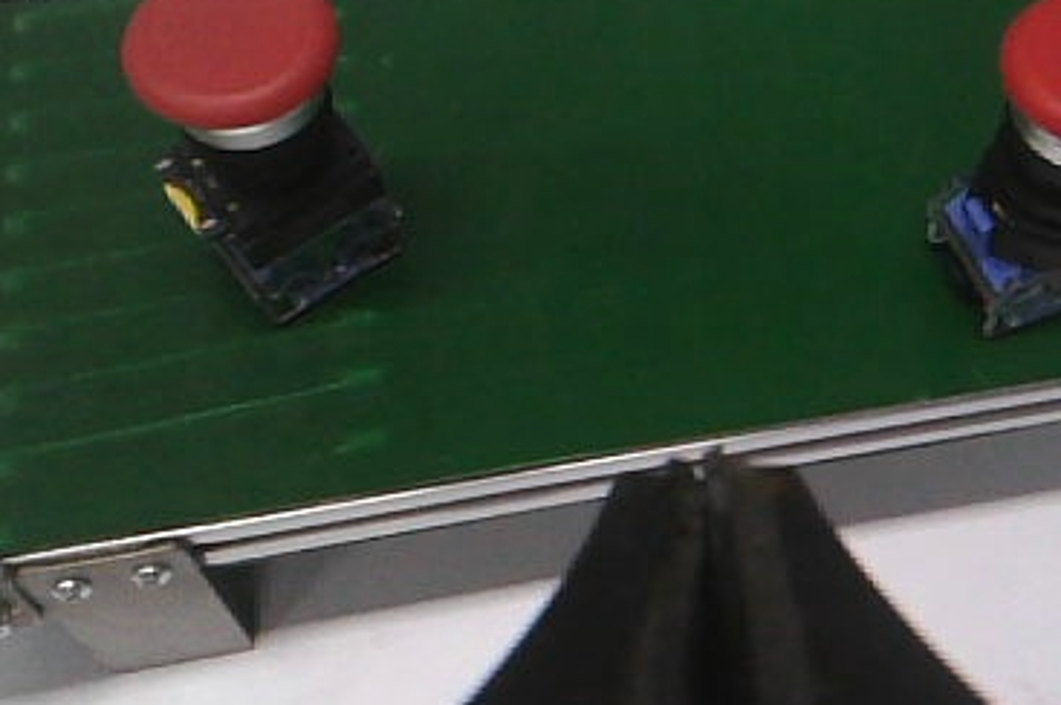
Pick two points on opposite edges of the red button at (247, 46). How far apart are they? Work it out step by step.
Physical size ≈ 3.8 cm
Edge pixels: (122, 46), (339, 46)
Apparent size = 339 − 122 = 217 px
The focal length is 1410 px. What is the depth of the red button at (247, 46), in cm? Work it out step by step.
Depth = focal length × physical size / apparent size = 1410 × 3.8 / 217 = 24.7 cm
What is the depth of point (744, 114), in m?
0.348
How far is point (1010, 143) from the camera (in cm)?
28.4
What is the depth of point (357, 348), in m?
0.309
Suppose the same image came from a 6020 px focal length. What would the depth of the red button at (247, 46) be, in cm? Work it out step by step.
Depth = focal length × physical size / apparent size = 6020 × 3.8 / 217 = 105.4 cm
